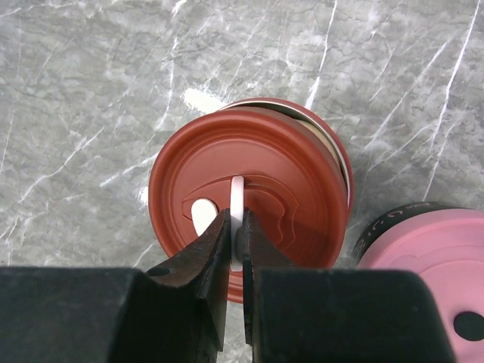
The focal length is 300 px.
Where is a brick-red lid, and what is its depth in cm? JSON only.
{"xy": [302, 190], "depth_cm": 15.0}
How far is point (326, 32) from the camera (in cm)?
23.7
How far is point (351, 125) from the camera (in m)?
0.239
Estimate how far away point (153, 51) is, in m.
0.270
